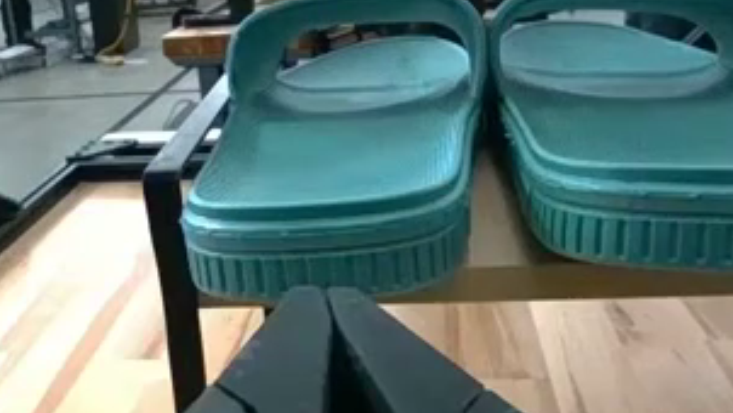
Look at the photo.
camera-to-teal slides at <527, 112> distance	26.1cm
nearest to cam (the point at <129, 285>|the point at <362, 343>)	the point at <362, 343>
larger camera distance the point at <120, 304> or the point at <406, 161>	the point at <120, 304>
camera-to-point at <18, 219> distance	66.2cm
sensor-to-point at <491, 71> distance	30.2cm
